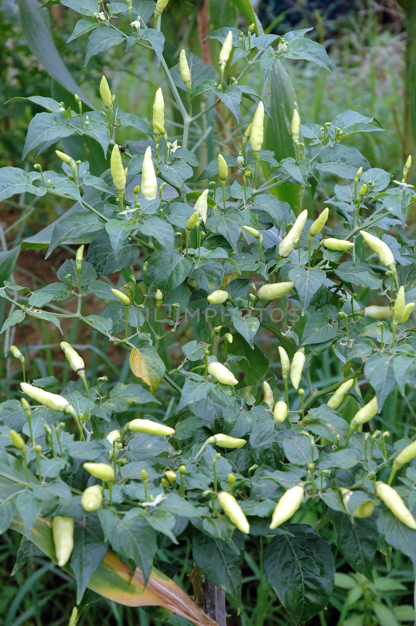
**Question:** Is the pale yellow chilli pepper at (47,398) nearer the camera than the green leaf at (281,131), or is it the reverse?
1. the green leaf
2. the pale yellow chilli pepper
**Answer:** 2

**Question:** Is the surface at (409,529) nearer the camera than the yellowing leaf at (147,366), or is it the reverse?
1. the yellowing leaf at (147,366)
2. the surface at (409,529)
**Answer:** 2

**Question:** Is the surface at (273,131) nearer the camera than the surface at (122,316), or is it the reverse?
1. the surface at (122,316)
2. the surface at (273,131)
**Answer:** 1

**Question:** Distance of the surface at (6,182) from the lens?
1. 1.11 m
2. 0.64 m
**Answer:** 2

